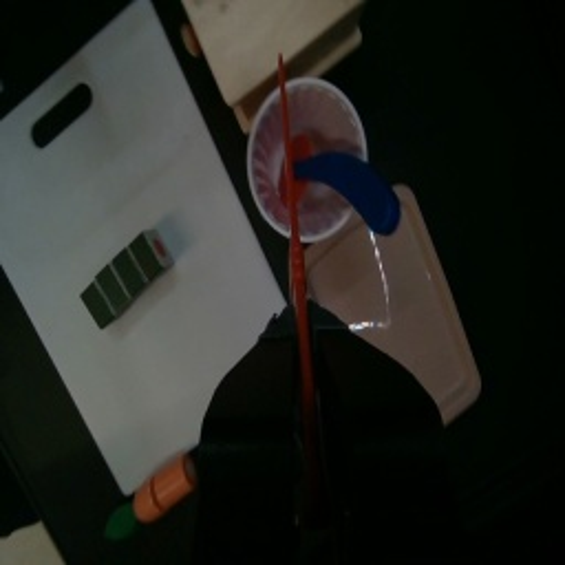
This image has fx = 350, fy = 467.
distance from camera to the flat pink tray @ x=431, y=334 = 42 cm
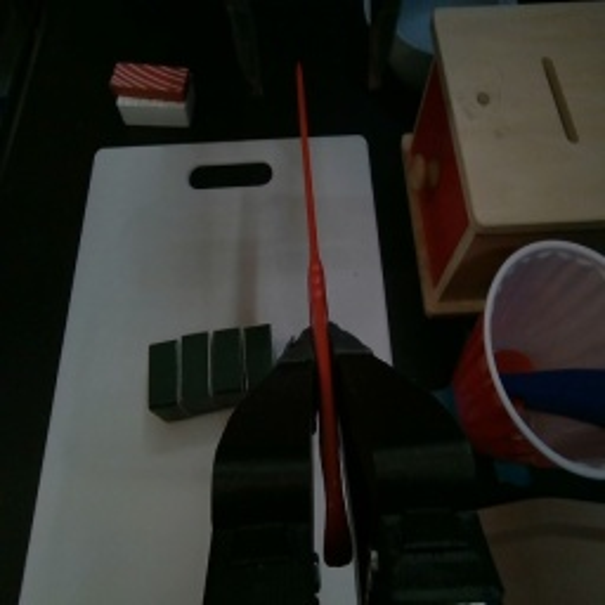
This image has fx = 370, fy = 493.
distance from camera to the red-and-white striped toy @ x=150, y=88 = 37 cm
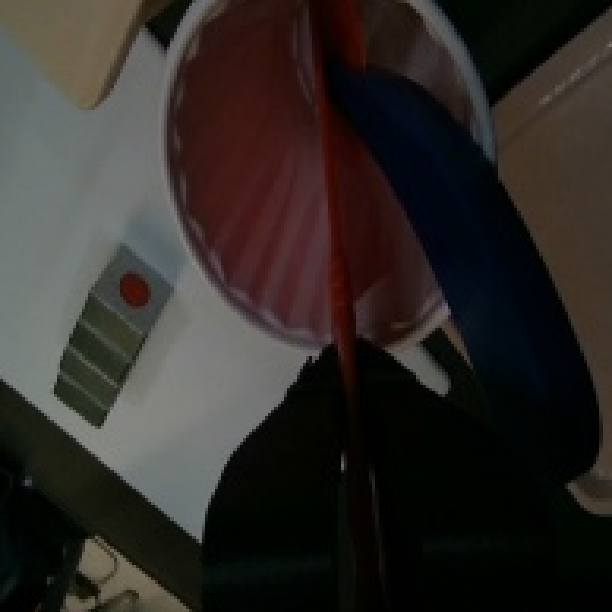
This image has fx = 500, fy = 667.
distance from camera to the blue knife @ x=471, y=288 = 12 cm
